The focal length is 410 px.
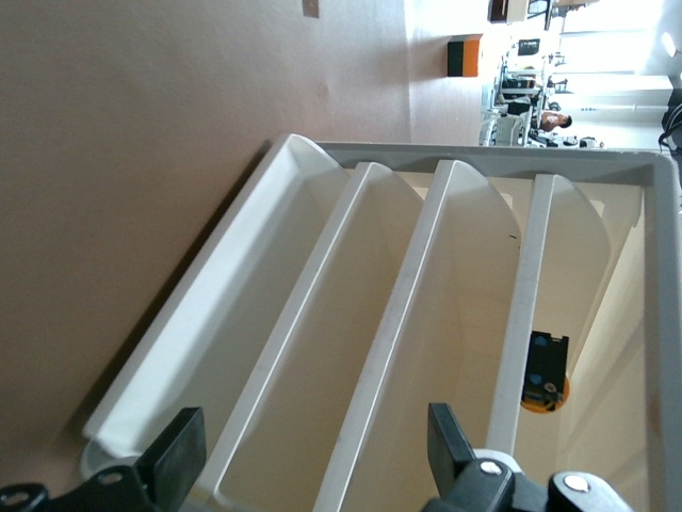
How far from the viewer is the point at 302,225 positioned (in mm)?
365

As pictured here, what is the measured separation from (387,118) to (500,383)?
1.547 ft

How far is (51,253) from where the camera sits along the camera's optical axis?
203mm

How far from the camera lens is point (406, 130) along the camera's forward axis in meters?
0.695

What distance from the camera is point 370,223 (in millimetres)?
318

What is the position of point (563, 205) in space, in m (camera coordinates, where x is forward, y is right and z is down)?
(0.302, 0.161, -0.041)

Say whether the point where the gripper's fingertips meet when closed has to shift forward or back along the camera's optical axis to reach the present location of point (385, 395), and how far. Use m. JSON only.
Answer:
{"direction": "forward", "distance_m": 0.055}

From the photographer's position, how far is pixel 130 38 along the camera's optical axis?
0.734 feet

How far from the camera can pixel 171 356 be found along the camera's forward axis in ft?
0.843

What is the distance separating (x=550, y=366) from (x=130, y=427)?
24.6cm

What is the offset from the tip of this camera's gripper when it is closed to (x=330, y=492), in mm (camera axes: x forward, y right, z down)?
(25, 4, 44)

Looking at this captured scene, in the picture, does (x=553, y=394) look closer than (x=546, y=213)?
Yes

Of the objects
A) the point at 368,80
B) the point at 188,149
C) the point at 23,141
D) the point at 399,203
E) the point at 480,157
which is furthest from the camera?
the point at 368,80

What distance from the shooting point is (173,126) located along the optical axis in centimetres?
25.9

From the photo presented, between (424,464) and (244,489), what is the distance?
135mm

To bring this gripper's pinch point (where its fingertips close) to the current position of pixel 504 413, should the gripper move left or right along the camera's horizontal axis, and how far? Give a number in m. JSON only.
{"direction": "right", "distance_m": 0.091}

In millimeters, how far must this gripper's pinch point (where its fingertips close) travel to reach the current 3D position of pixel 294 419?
91

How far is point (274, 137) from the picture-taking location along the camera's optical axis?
35.7 centimetres

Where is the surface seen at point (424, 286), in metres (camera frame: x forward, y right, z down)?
(0.259, 0.050, 0.016)

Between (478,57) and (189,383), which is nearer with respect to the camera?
(189,383)

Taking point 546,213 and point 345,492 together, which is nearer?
point 345,492

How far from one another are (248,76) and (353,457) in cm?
27.5

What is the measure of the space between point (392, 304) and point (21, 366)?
188 millimetres

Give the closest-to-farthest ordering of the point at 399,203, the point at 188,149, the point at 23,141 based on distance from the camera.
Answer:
the point at 23,141 < the point at 188,149 < the point at 399,203

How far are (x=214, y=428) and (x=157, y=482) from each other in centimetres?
18.3

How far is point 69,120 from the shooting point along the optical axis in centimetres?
20.2

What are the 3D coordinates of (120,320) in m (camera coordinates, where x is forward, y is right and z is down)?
(0.245, -0.133, 0.036)
